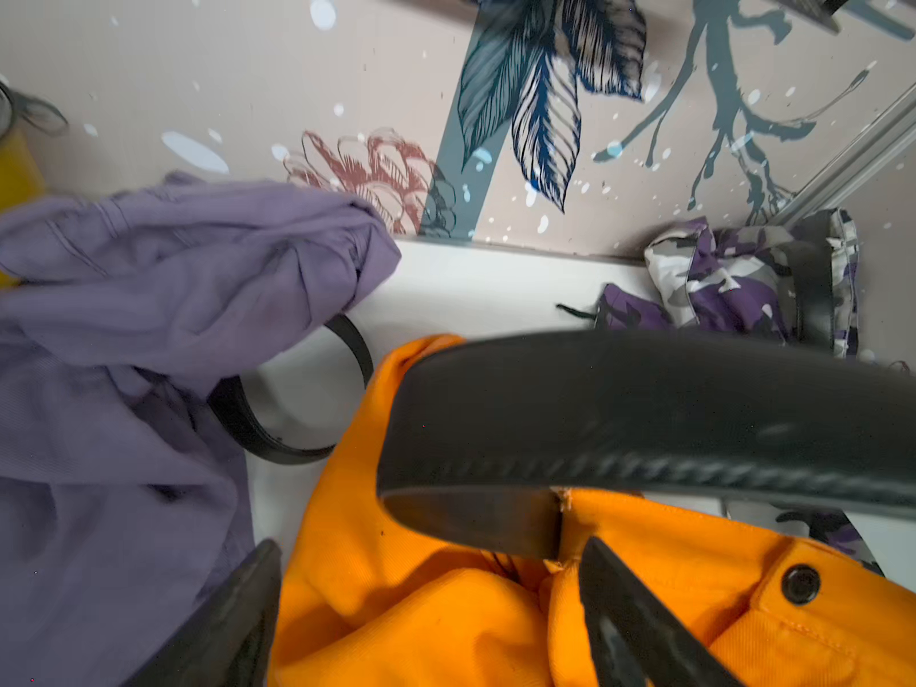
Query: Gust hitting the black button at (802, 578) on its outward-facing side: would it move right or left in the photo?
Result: Left
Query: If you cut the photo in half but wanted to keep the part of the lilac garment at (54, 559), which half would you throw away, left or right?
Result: Right
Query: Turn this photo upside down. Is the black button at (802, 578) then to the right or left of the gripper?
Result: Left
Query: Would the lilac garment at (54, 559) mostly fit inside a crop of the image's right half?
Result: No
